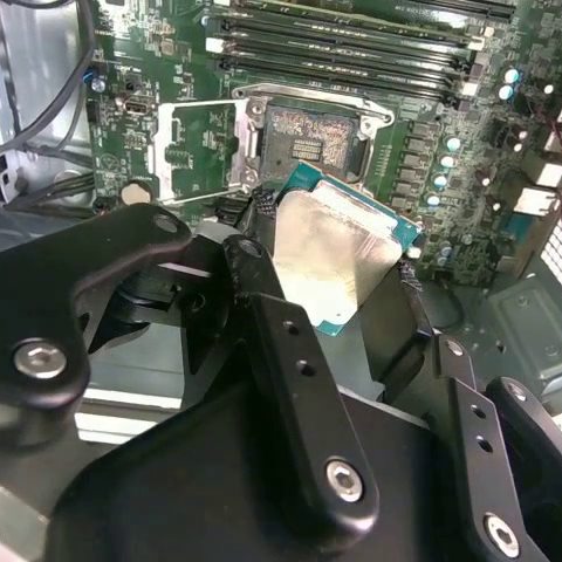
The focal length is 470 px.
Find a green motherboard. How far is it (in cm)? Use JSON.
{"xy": [406, 98], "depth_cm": 28.7}
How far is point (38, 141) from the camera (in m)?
0.322
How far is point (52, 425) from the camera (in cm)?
6.1
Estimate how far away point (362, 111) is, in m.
0.290
